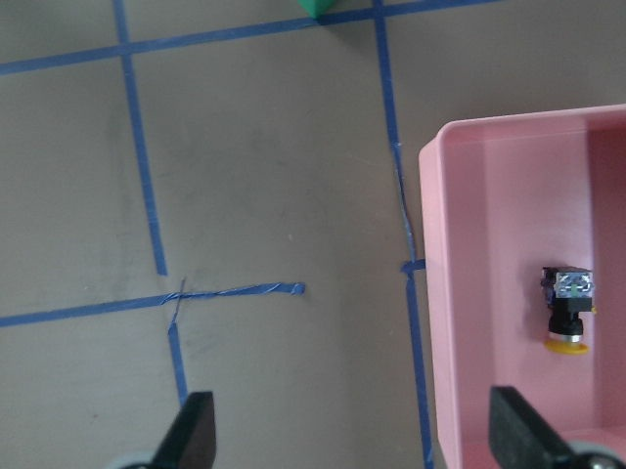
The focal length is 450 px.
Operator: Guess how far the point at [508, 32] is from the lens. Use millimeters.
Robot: 410
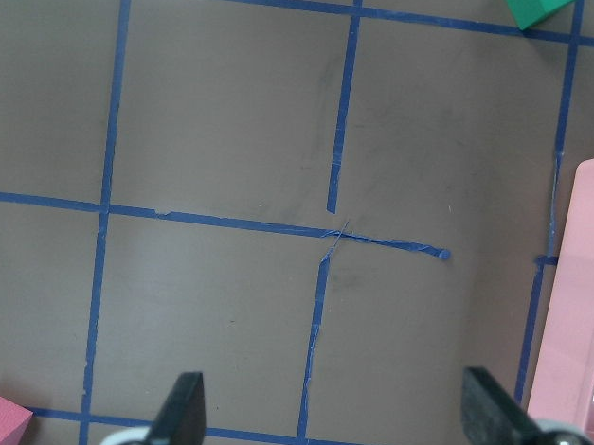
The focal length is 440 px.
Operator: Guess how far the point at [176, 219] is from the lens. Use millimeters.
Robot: 473
